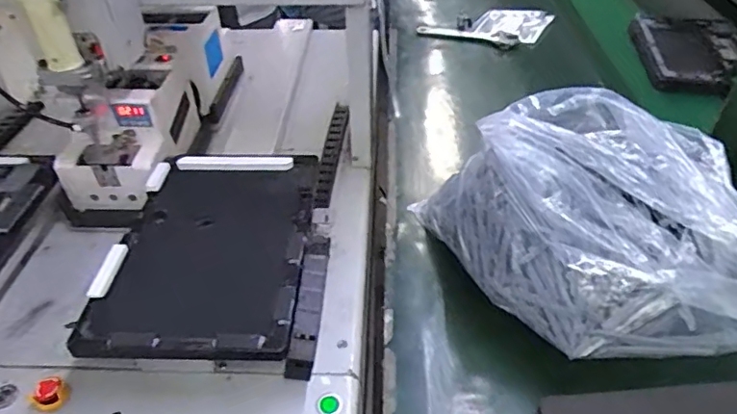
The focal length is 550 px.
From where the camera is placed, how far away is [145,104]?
2.086 ft

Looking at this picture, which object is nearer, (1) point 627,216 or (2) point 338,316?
(1) point 627,216

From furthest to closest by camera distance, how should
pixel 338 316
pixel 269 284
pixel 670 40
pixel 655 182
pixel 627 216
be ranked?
pixel 670 40 > pixel 338 316 > pixel 269 284 > pixel 627 216 > pixel 655 182

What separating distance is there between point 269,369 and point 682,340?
0.374 meters

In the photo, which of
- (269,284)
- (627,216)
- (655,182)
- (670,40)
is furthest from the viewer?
(670,40)

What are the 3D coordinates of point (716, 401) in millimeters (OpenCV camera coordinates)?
(284, 159, 451)

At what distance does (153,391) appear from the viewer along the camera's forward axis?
0.535 meters

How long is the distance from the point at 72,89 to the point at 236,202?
0.199m

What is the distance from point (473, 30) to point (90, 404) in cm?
89.7

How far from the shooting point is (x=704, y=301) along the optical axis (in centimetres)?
44.1

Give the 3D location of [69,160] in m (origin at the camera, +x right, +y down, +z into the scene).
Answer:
(-0.345, -0.054, 0.639)

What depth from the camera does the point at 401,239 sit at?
0.628m

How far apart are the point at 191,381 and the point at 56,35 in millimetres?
364

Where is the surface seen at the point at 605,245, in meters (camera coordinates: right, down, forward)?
(0.193, 0.032, 0.450)

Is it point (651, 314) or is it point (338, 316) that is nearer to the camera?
point (651, 314)

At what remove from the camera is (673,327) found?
0.466 metres

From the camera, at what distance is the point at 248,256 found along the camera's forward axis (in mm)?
556

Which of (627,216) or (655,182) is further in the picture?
(627,216)

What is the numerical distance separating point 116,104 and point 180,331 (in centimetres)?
29.1

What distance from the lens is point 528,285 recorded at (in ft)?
1.553

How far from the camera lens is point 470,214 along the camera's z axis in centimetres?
52.5

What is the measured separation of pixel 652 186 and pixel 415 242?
26.1 cm

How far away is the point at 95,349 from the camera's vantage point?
0.485 meters
